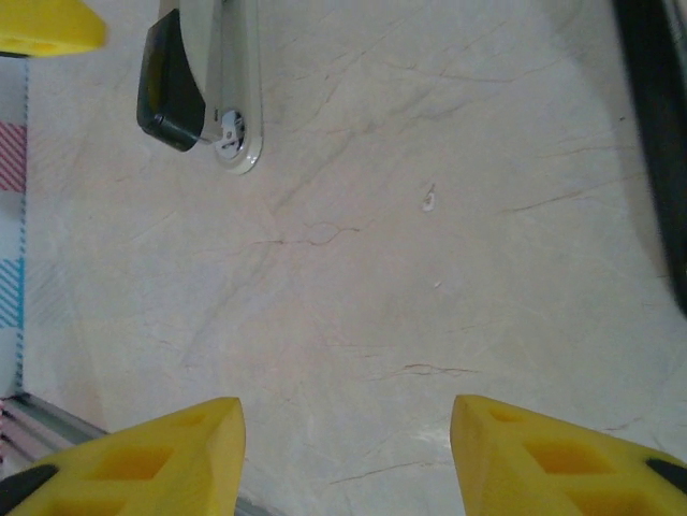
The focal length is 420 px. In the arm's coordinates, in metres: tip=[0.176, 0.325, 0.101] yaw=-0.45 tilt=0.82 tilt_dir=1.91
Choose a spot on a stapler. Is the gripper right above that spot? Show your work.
Stapler: pixel (199, 86)
Where the gripper would land: (485, 363)
Offset right in the picture ≈ -0.126 m
Offset up in the picture ≈ 0.135 m
Picture right, in the arm's axes = (cos(yaw), sin(yaw)) = (cos(-0.45), sin(-0.45)) = (0.900, -0.435)
Picture up, in the arm's axes = (-sin(yaw), cos(yaw)) = (0.435, 0.900)
Move = offset right · picture right + offset up · picture up = -0.126 · (0.900, -0.435) + 0.135 · (0.435, 0.900) = (-0.055, 0.176) m
Goal = tip + move = (0.176, 0.325) + (-0.055, 0.176) = (0.121, 0.501) m
Length of the move = √((-0.055)² + 0.176²) = 0.184 m
Lined up (within 0.02 m)? 0.184 ≥ 0.02, so no
